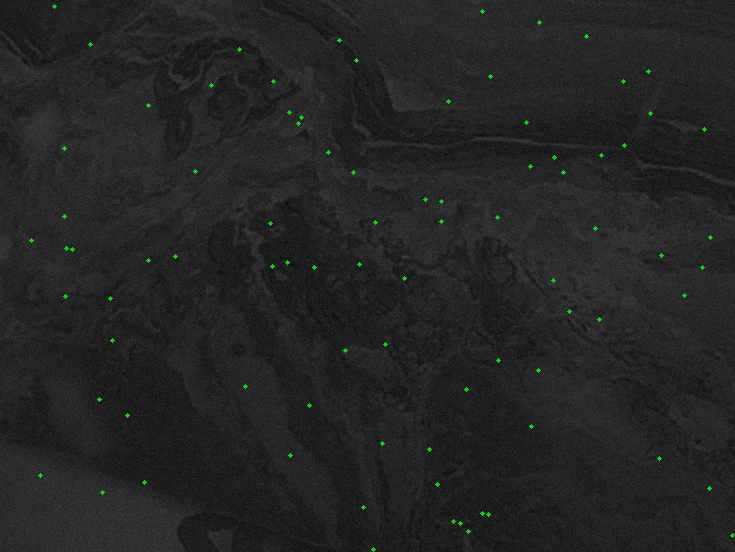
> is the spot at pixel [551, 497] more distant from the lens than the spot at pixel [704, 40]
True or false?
False
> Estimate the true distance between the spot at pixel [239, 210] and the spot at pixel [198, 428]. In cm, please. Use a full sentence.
As the crow flies, the spot at pixel [239, 210] to the spot at pixel [198, 428] is 7.2 cm.
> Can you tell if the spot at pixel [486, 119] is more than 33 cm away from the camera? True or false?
False
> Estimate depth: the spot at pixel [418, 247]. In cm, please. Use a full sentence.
Along the camera's viewing axis, the spot at pixel [418, 247] is 24.6 cm out.
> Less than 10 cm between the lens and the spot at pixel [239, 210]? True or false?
False
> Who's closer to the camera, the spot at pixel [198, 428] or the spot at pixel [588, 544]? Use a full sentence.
Of the two, the spot at pixel [198, 428] and the spot at pixel [588, 544], the one nearest the camera is the spot at pixel [588, 544].
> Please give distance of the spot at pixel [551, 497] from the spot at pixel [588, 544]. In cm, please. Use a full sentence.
Measured point to point, the spot at pixel [551, 497] and the spot at pixel [588, 544] are 1.5 cm apart.
